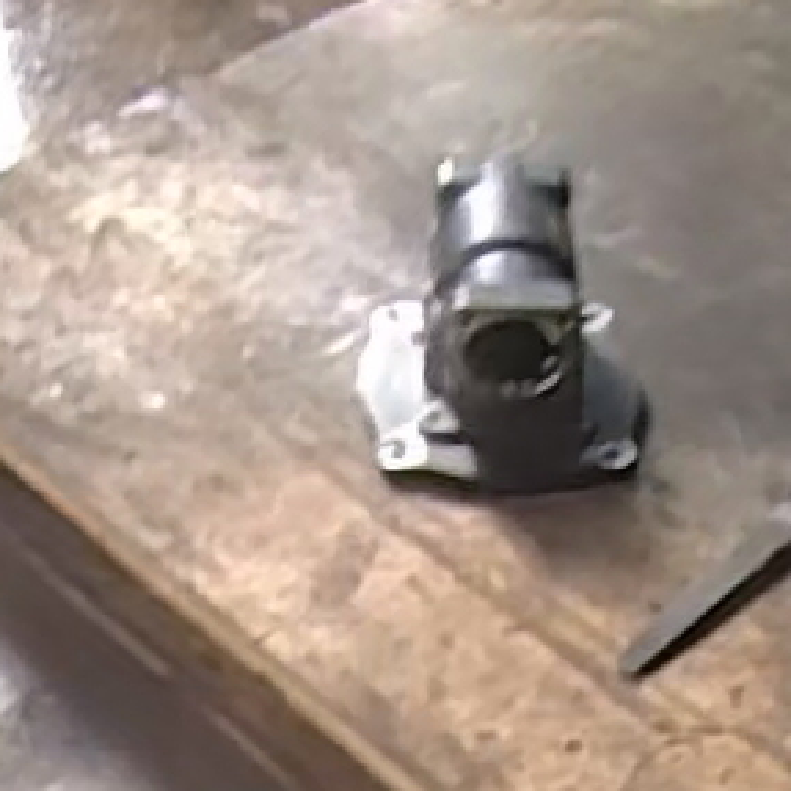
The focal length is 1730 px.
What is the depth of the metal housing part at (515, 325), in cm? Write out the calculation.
Endpoints: (499, 158), (499, 491)
Physical size ~ 17.9 cm
Size in pixels = 491 - 158 = 333 px
Distance from the camera = focal length * physical size / size in pixels = 1730 * 17.9 / 333 = 93.0 cm
